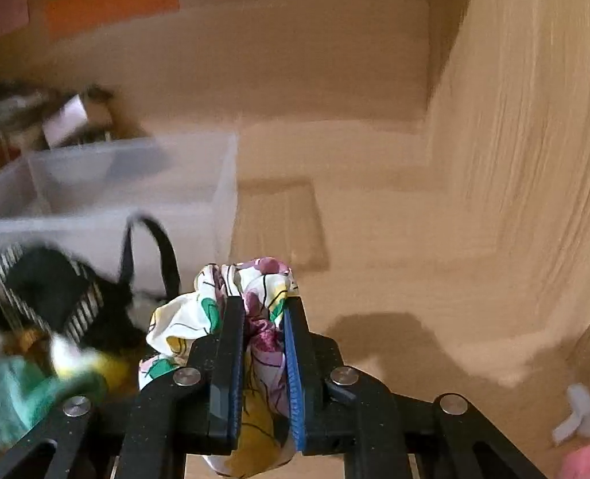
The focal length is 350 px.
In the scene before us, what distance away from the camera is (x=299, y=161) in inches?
17.81

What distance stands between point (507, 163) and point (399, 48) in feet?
0.735

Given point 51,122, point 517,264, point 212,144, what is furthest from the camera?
point 51,122

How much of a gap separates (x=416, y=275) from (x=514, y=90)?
0.172 metres

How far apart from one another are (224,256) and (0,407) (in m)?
0.178

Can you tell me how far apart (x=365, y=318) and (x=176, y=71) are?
1.221ft

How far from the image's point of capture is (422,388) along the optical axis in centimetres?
18.0

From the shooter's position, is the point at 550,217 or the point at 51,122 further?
the point at 51,122

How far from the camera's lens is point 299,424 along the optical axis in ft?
0.234

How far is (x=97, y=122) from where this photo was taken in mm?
381

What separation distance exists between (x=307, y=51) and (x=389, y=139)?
6.26 inches

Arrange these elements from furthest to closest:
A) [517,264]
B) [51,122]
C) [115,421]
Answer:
[51,122] → [517,264] → [115,421]

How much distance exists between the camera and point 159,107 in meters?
0.423

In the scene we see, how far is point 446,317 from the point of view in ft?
0.738

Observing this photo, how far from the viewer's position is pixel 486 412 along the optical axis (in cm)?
16.1

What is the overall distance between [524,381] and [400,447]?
17.5 centimetres

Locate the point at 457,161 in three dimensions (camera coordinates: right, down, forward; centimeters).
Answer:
(18.0, -8.2, 35.4)

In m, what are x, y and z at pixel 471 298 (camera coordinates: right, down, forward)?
(0.132, 0.045, 0.238)

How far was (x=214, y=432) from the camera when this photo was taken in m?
0.065

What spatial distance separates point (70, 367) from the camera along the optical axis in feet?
0.490

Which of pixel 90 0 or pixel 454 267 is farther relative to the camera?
pixel 90 0

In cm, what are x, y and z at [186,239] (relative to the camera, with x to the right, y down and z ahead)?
(-6.4, 0.0, 20.3)

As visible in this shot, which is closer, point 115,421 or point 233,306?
point 115,421
